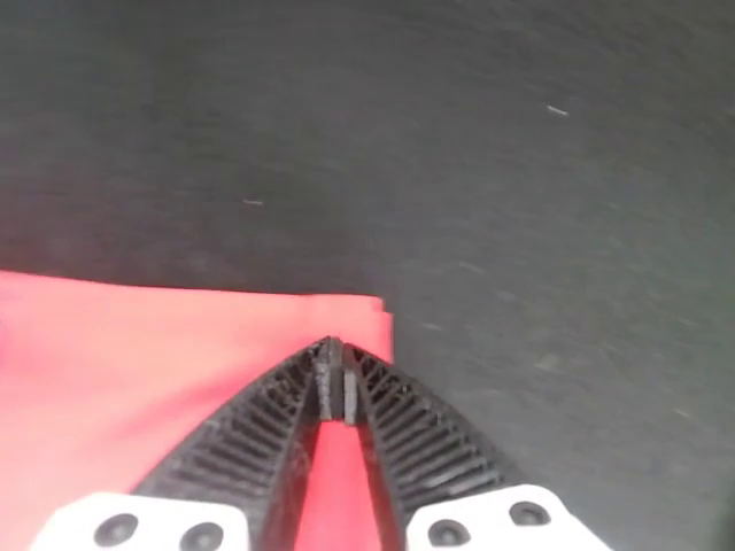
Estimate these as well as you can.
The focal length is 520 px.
is the camera less than 7 cm away from pixel (323, 231)
True or false? False.
depth of pixel (144, 83)
Report lengths in centimetres. Around 15 cm.
Give the depth of pixel (199, 162) relative to the camera. Report lengths in centimetres. Around 15 cm.
Checking: how far is pixel (165, 226) from my camera right now (centimetres)? Around 15 cm.
distance from camera to pixel (163, 61) (centimetres)? Around 15 cm.
Depth reading at pixel (129, 56) (centimetres)? Around 15 cm.
How far is pixel (144, 83) away from pixel (323, 231) (centimetres)? Around 7 cm.
